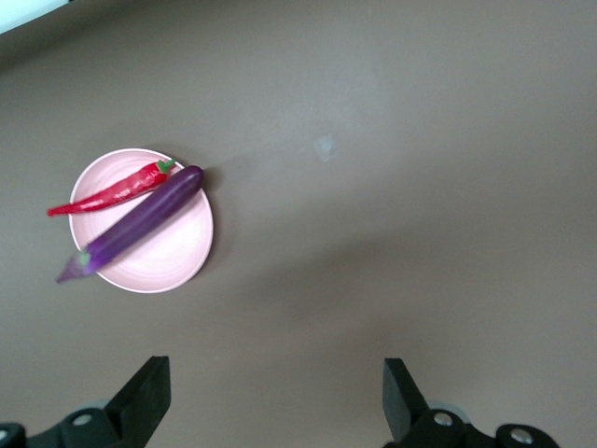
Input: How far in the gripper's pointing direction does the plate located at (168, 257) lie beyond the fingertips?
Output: 35.2 centimetres
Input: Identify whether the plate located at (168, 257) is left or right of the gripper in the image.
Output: Left
